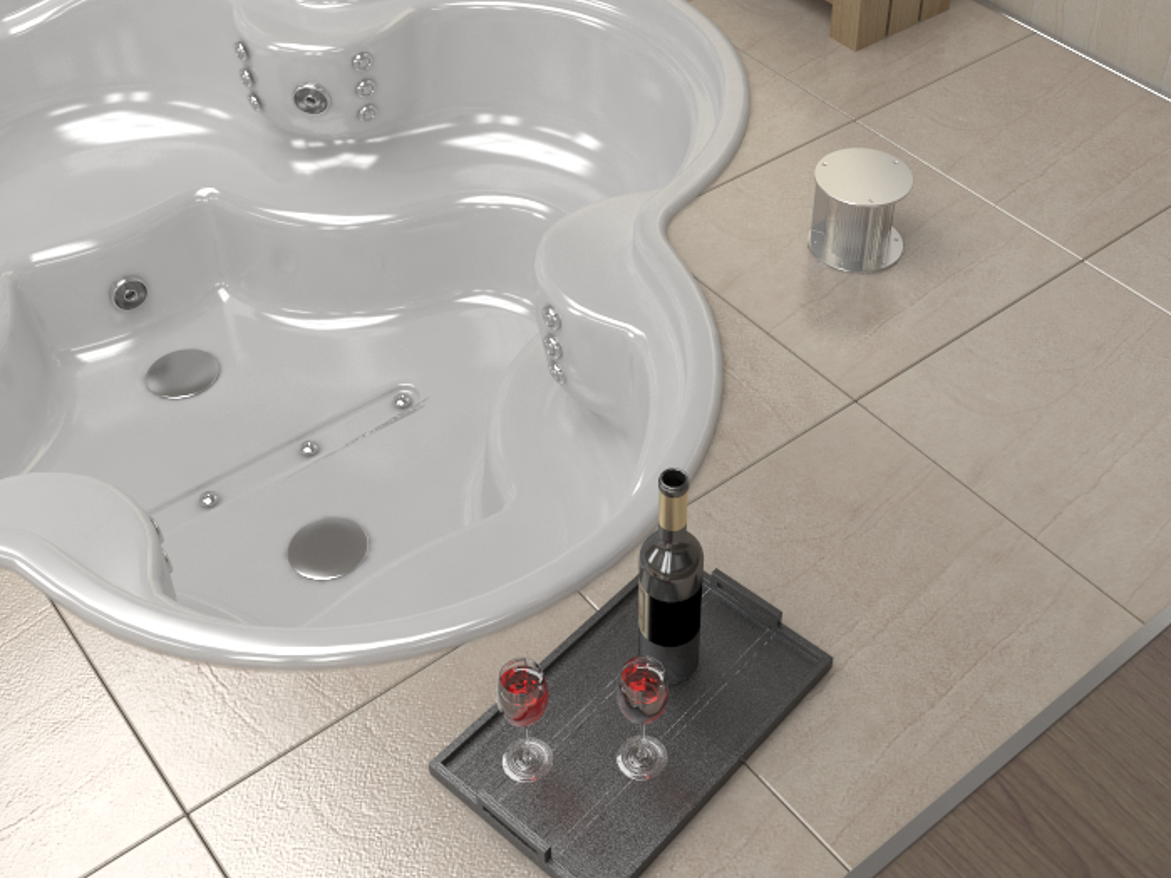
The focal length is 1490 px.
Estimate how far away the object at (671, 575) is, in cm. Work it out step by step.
Opposite edges: (679, 469), (668, 683)
True span ≈ 23.3 cm
Apparent span = √((679 − 668)² + (683 − 469)²) = 214 px
Distance from the camera = focal length × true span / apparent span = 1490 × 23.3 / 214 = 162.2 cm
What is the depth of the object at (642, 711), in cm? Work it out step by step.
Opposite edges: (643, 656), (641, 781)
True span ≈ 13.2 cm
Apparent span = √((643 − 641)² + (781 − 656)²) = 125 px
Distance from the camera = focal length × true span / apparent span = 1490 × 13.2 / 125 = 157.3 cm
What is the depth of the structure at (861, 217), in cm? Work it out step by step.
Opposite edges: (860, 148), (860, 272)
True span ≈ 19.2 cm
Apparent span = 272 − 148 = 124 px
Distance from the camera = focal length × true span / apparent span = 1490 × 19.2 / 124 = 230.7 cm
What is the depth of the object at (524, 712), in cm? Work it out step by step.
Opposite edges: (520, 659), (527, 783)
True span ≈ 13.1 cm
Apparent span = √((527 − 520)² + (783 − 659)²) = 124 px
Distance from the camera = focal length × true span / apparent span = 1490 × 13.1 / 124 = 157.4 cm
